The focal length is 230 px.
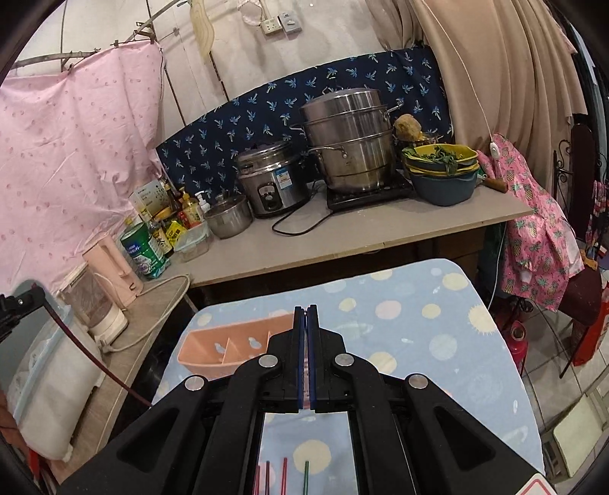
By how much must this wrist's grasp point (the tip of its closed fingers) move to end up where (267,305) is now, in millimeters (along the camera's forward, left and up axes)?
(414, 92, -80)

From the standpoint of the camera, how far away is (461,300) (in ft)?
1.190

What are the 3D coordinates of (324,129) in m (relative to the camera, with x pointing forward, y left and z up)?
(0.627, -0.054, 0.375)

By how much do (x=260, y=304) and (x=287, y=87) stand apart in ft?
2.912

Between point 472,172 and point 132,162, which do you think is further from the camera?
point 132,162

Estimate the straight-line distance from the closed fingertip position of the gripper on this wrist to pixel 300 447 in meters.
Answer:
0.261

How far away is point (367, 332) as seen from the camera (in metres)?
0.389

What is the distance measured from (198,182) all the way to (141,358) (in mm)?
998

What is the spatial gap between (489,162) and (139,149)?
159.2 centimetres

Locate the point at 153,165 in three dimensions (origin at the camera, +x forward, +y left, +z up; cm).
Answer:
(102.1, 83.0, 49.4)

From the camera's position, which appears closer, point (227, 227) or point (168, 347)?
point (168, 347)

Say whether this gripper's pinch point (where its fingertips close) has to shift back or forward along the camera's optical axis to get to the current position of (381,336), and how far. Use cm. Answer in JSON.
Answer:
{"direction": "forward", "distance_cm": 24.1}

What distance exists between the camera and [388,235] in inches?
22.13

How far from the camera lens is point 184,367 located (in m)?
0.438

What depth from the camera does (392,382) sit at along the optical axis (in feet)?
0.229

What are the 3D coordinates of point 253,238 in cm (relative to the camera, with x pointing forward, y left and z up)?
(79.9, 18.1, 6.0)

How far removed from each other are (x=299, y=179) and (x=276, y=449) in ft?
2.731

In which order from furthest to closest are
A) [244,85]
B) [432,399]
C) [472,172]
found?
[244,85] → [472,172] → [432,399]

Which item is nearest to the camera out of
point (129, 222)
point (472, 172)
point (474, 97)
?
point (472, 172)

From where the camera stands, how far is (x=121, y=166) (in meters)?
0.796

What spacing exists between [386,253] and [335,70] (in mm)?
793

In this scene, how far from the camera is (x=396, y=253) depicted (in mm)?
678

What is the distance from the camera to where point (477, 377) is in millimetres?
238

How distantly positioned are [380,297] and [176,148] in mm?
1195

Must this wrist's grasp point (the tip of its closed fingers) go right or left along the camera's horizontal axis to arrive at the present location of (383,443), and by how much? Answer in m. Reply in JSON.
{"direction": "right", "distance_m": 0.018}

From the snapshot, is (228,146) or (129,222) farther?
(228,146)

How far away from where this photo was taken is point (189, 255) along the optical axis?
2.653 feet
